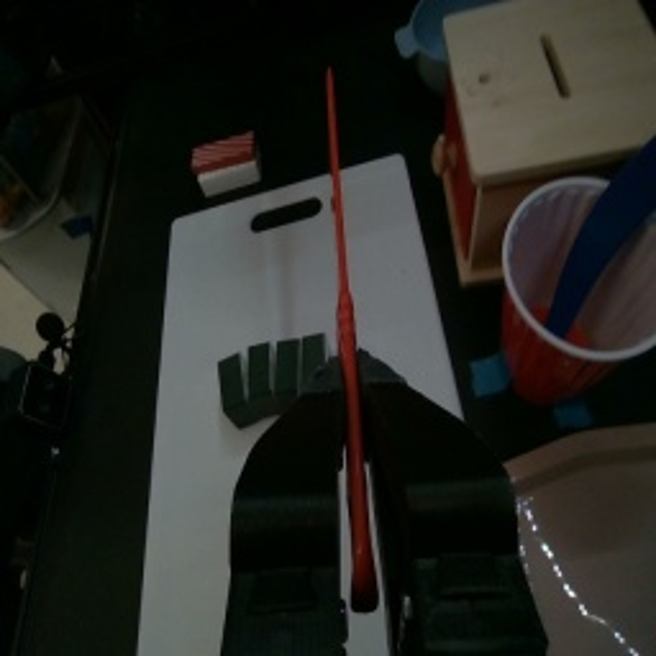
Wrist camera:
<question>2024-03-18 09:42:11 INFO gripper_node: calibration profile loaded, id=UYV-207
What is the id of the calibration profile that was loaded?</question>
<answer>The calibration profile id is UYV-207.</answer>
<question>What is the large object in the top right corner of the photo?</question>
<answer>It is a wooden box with a slot in its top.</answer>
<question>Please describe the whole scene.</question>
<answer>A black gripper holds a long, thin red object above a white cutting board on a dark table. A dark green piece with slits sits on the board, and a small red-striped and white block lies just beyond it. On the right are a wooden box with a slot and a red cup with a blue item in it.</answer>
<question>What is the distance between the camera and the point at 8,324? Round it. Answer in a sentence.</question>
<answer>By my estimate, the point at 8,324 is 148cm from the camera.</answer>
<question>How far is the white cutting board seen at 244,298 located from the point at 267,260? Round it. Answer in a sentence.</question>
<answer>The estimated distance from the point at 267,260 to the white cutting board seen at 244,298 is 4cm.</answer>
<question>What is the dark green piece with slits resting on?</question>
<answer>The dark green piece is resting on the white cutting board.</answer>
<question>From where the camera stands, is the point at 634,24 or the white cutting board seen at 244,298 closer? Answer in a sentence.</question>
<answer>Depth-wise, of the point at 634,24 and the white cutting board seen at 244,298, the nearer is the point at 634,24.</answer>
